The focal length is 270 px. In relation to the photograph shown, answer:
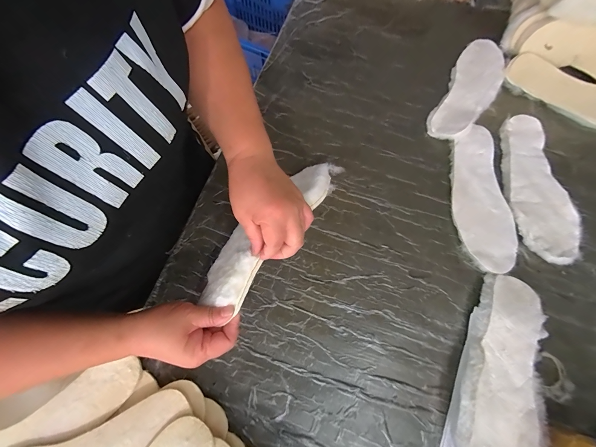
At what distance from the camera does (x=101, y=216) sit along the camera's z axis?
8.40 inches

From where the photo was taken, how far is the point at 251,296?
400 millimetres

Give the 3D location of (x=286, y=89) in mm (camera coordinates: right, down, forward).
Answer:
(-24, -265, 537)

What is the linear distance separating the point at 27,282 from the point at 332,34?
673mm

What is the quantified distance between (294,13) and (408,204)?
500 millimetres

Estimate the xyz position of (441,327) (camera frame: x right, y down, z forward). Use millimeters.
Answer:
(210, 152, 395)

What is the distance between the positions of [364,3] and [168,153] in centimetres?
66.1

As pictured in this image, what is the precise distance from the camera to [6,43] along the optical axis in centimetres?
13.9

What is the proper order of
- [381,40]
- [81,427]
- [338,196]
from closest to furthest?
[81,427]
[338,196]
[381,40]

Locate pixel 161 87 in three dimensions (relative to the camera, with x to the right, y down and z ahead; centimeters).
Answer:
(-11.1, -11.0, 21.9)

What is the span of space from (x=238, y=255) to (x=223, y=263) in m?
0.02

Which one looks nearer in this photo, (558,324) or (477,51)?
(558,324)

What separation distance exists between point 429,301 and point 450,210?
0.16 m

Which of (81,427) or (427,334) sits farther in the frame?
(427,334)

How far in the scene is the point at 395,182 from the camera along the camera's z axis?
0.48 meters

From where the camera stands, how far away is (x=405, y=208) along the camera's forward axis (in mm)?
458

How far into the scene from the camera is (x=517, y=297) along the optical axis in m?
0.39

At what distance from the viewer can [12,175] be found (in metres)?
0.16

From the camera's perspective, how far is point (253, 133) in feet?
1.03

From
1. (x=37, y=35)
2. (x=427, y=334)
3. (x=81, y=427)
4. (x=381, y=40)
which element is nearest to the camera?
(x=37, y=35)

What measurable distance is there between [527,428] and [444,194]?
0.33m

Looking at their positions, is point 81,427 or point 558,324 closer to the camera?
point 81,427

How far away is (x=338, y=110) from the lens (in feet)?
1.72
